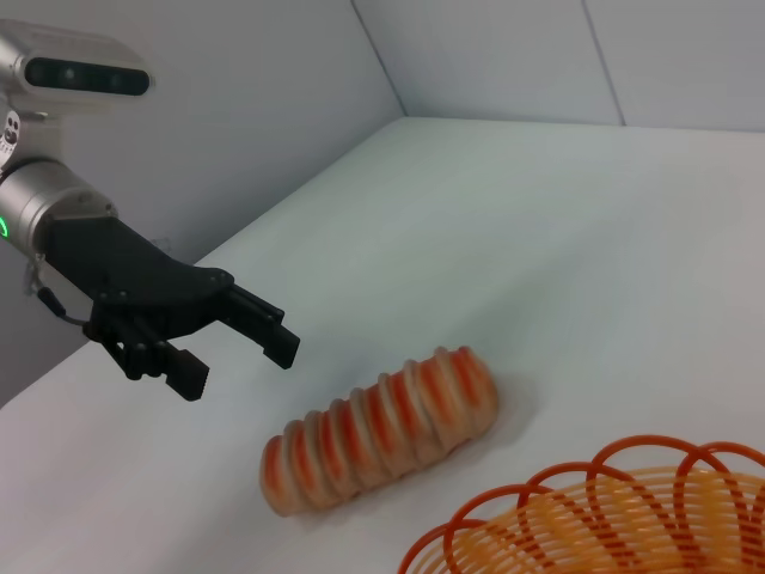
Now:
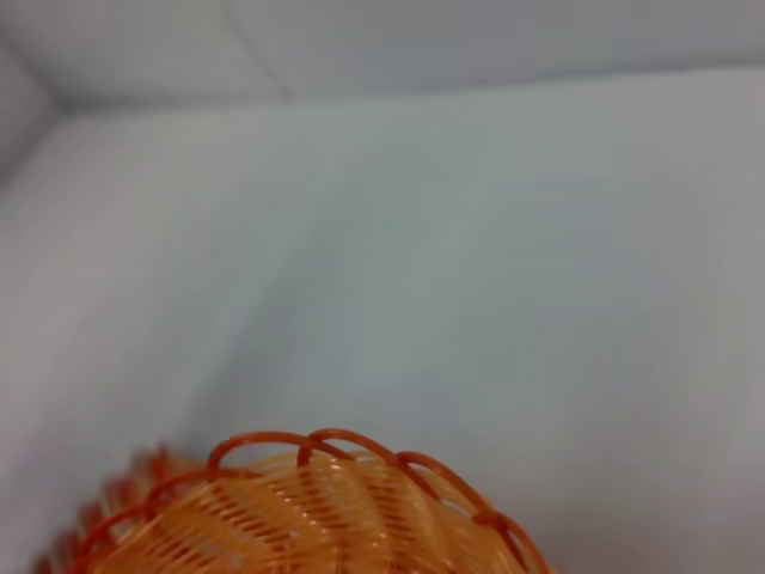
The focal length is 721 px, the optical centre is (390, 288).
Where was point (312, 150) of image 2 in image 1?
[645, 156]
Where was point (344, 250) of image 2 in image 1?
[664, 241]
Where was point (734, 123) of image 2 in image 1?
out of view
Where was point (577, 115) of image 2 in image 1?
out of view
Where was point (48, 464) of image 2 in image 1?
[345, 356]
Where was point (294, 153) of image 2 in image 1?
[625, 157]
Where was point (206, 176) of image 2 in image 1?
[530, 164]
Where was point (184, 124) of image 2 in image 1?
[516, 122]
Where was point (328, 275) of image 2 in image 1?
[642, 259]
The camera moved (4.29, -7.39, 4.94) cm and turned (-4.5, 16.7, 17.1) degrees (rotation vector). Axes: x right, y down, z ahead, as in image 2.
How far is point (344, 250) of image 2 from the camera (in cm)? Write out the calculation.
Same point in image 1: (664, 241)
Lens distortion: small
With the camera's turn undone = (664, 241) rotated by (4.5, -16.7, -17.1) degrees = (414, 144)
Disparity in y = 144 - 250 = -106 px
Pixels from centre = 144 - 288 = -144 px
Depth = (focal length * move down - pixels from centre * move ahead) / disparity = (721 * (-7.39) - (-144) * 4.94) / (-106) = (-5328.19 - (-711.36)) / (-106) = -4616.83 / (-106) = 43.6 cm
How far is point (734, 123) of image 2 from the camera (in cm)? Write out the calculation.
Same point in image 1: out of view, so can't triangulate
Depth ~ 34.2 cm
